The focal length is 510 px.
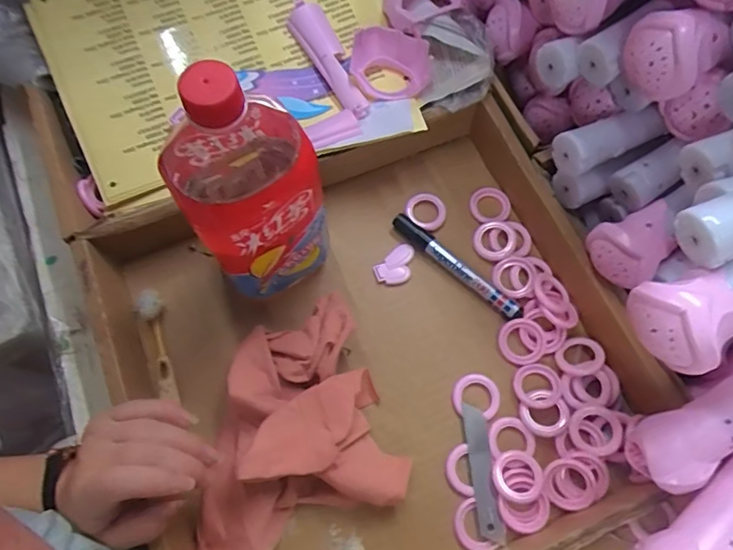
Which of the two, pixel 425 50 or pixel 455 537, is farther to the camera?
pixel 425 50

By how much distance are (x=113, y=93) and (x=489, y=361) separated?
0.395 metres

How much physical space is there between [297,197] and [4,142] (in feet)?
1.179

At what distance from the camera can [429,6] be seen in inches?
18.17

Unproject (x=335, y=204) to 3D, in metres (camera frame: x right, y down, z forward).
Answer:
(-0.028, -0.066, 0.475)

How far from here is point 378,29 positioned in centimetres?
46.4

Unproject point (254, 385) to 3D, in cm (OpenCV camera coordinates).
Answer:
(-8.3, 8.3, 38.2)

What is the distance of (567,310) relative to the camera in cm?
42.8

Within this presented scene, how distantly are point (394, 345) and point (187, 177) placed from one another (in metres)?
0.207

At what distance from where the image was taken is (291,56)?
0.473m

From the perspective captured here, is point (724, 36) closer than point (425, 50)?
Yes

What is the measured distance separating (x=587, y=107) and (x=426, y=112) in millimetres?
132

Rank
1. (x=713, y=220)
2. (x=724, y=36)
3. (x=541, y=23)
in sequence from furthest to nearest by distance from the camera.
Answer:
(x=541, y=23), (x=724, y=36), (x=713, y=220)

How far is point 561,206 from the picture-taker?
1.388ft

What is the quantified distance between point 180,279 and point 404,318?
19.8 cm

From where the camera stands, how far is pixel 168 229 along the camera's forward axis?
1.400 ft

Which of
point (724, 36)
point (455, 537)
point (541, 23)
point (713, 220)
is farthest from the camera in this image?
point (541, 23)

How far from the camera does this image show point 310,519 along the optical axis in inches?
14.90

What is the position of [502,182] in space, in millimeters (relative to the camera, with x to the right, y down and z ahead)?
(127, -86, 478)

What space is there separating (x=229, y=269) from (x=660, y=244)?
30.9cm

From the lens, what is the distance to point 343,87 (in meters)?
0.458

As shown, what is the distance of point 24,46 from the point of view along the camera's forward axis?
1.474 ft

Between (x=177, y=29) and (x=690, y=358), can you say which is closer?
(x=690, y=358)
